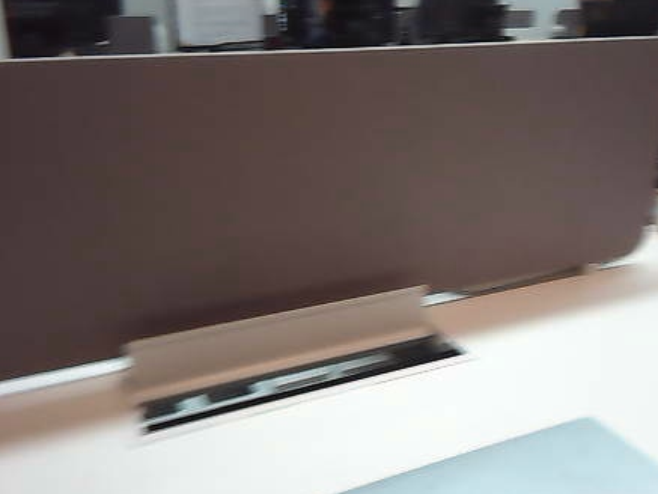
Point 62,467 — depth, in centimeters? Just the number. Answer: 63
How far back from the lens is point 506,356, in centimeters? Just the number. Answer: 80
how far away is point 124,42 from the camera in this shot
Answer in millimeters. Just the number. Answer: 3799
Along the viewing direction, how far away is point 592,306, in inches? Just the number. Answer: 37
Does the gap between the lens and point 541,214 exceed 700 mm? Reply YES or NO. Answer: YES
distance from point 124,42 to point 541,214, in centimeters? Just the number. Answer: 335
